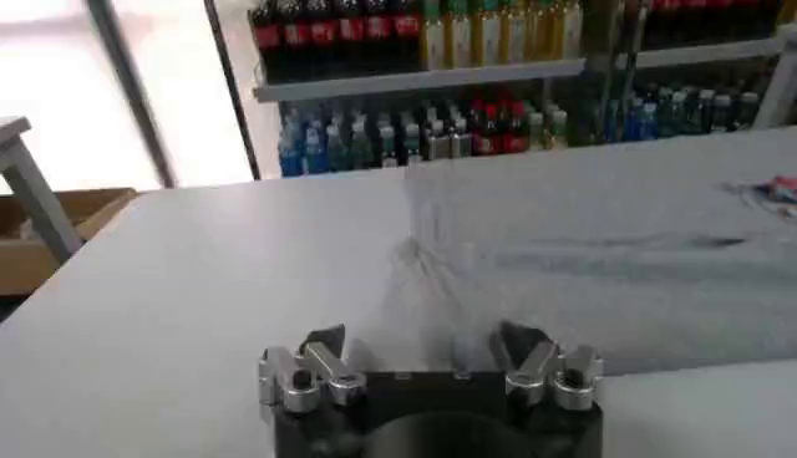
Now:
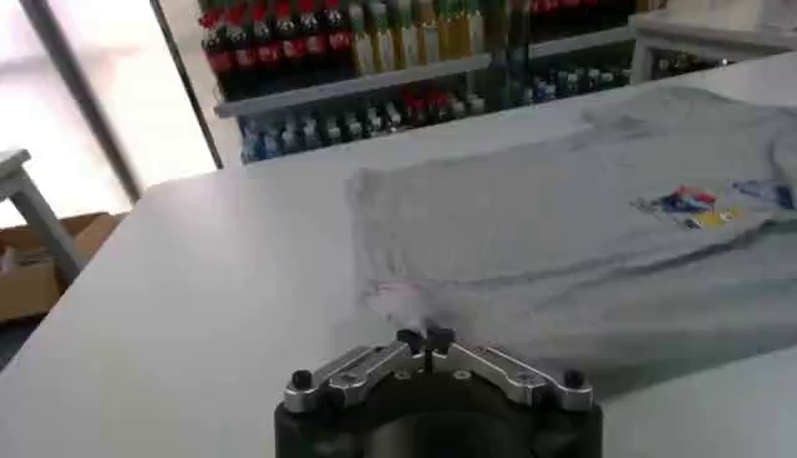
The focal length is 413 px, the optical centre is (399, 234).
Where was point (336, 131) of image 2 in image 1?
[389, 131]
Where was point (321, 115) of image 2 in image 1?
[373, 109]
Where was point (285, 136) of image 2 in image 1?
[330, 130]
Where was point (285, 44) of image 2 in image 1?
[343, 23]
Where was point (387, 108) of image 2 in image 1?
[451, 111]
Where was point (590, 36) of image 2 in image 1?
[715, 48]
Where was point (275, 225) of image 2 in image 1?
[305, 318]
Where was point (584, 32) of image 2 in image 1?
[707, 43]
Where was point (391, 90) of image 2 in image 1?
[459, 90]
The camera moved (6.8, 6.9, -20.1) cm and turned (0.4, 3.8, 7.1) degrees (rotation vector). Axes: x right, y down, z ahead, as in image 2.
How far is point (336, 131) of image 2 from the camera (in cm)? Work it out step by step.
In image 1: (389, 131)
Lens distortion: small
Without the rotation = (389, 131) rotated by (-0.4, -3.8, -7.1) degrees = (349, 137)
Shift in x = 349 - 336 = 13 px
Pixels from centre = 349 - 399 = -50 px
Depth = (focal length * move right - pixels from centre * move ahead) / shift = (413 * 6.8 - (-50) * (-20.1)) / 13 = (2808.4 - 1005) / 13 = 1803.4 / 13 = 138.7 cm
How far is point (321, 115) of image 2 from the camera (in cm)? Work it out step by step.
In image 1: (373, 109)
Lens distortion: small
Without the rotation = (373, 109) rotated by (-0.4, -3.8, -7.1) degrees = (330, 117)
Shift in x = 330 - 321 = 9 px, too small to triangulate
Depth by eye ~ 151.8 cm
